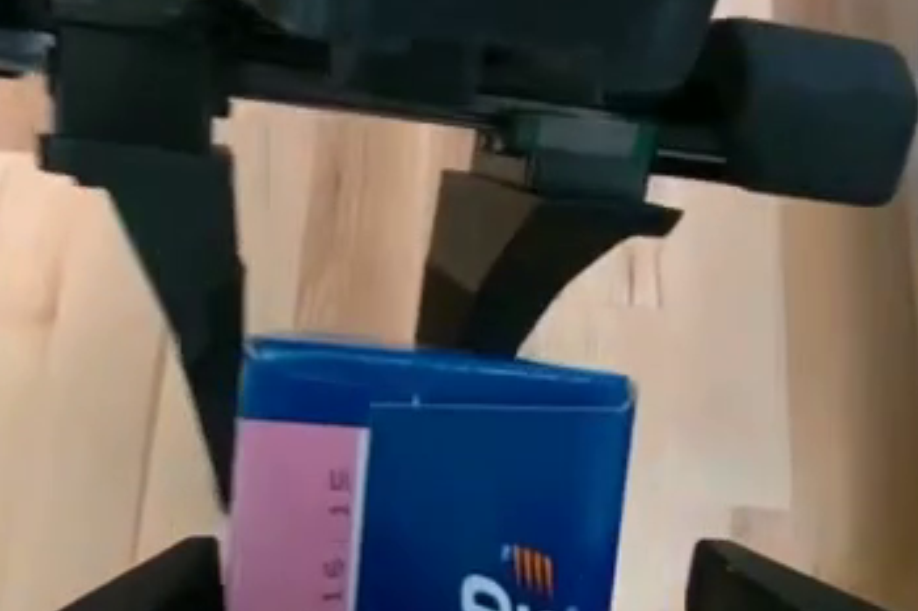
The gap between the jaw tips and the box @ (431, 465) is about 0.030 meters.
